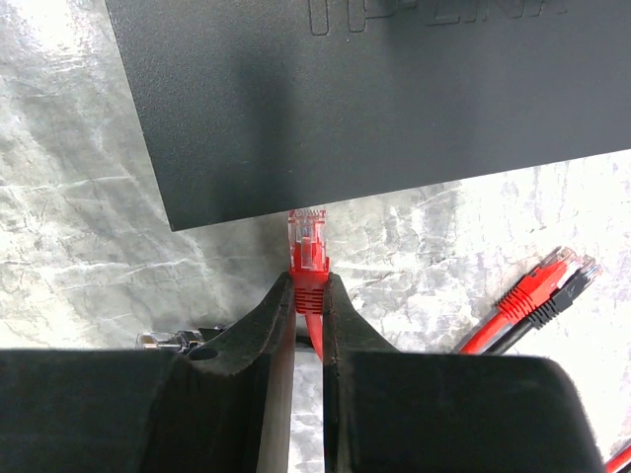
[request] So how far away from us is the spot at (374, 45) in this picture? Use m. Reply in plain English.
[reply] The distance from the camera to the spot at (374, 45) is 0.098 meters.
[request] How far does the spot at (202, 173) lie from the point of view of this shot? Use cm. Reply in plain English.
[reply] Looking through the camera, the spot at (202, 173) is about 10.2 centimeters away.
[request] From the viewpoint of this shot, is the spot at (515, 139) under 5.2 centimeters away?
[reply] No.
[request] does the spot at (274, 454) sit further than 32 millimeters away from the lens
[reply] Yes.
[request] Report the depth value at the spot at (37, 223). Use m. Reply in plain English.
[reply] The camera is separated from the spot at (37, 223) by 0.121 meters.
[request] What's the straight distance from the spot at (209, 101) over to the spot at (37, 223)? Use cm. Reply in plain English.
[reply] A straight line from the spot at (209, 101) to the spot at (37, 223) would be 7.2 centimeters long.
